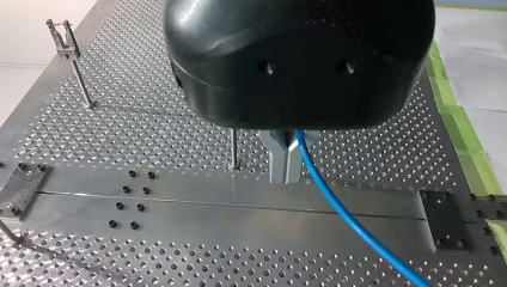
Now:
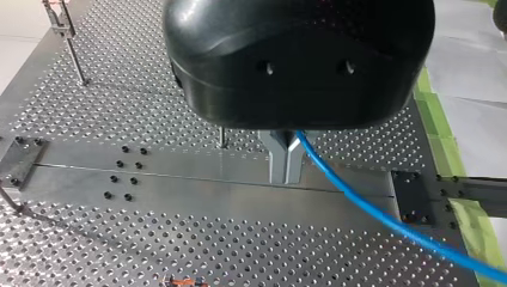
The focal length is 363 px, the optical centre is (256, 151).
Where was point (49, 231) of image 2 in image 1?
[50, 264]
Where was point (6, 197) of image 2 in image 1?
[5, 228]
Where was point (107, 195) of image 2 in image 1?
[111, 224]
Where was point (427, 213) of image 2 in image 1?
[463, 237]
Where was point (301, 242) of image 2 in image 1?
[324, 273]
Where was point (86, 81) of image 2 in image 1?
[93, 104]
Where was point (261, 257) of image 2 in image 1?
out of view
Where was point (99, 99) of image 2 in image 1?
[106, 122]
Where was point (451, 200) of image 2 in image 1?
[489, 222]
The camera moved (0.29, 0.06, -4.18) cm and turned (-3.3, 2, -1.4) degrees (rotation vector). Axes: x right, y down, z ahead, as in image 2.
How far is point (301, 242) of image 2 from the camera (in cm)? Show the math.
Same point in image 1: (324, 273)
Lens distortion: small
Corrected for the turn = (324, 273) rotated by (3.3, -2, 1.4) degrees = (307, 251)
Parallax in y = 251 - 242 = 9 px, too small to triangulate
Depth ~ 52.7 cm
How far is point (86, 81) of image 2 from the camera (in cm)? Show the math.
Same point in image 1: (93, 104)
Lens distortion: small
Corrected for the turn = (93, 104) rotated by (3.3, -2, 1.4) degrees = (77, 77)
Parallax in x = 77 - 86 = -9 px, too small to triangulate
Depth ~ 70.3 cm
